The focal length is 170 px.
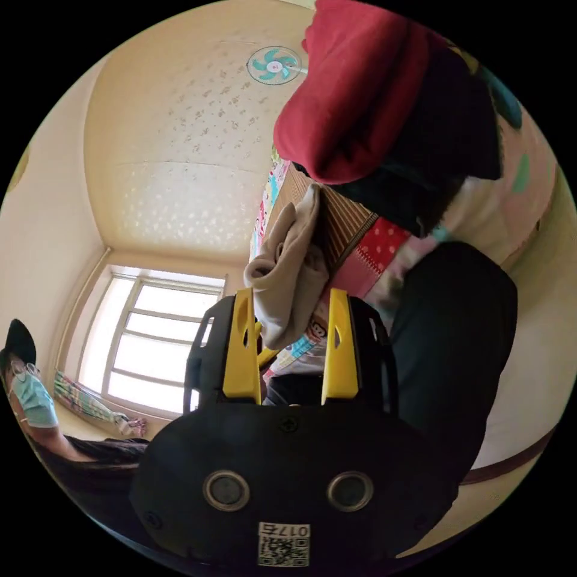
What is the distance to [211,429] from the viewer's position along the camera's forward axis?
0.041 meters

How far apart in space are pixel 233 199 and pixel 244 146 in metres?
0.558

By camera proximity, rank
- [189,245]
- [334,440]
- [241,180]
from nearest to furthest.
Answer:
1. [334,440]
2. [241,180]
3. [189,245]

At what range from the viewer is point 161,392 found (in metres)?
1.328

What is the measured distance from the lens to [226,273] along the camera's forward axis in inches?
87.74

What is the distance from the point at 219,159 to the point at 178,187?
540 mm

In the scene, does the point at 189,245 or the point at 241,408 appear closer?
the point at 241,408

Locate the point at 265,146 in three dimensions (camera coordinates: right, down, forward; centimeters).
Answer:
(-19.7, -128.3, 111.9)

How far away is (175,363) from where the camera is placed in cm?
156.9

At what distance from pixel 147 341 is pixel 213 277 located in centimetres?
118.6

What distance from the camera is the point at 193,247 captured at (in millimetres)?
1989

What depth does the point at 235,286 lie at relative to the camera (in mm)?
2141

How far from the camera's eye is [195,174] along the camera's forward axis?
48.64 inches

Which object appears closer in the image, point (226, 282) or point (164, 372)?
point (164, 372)

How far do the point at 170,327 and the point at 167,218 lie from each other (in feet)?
4.342

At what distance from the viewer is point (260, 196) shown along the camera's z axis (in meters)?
1.526

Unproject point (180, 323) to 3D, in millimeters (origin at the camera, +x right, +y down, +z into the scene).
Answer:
(-1343, 350, 1837)

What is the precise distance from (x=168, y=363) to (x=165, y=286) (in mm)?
1082

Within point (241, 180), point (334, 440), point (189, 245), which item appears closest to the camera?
point (334, 440)

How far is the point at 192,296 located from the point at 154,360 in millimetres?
988

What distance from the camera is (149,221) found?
61.47 inches

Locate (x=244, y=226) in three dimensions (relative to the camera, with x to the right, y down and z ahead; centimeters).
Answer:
(-49.9, -79.2, 181.4)

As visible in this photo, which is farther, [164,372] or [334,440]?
[164,372]
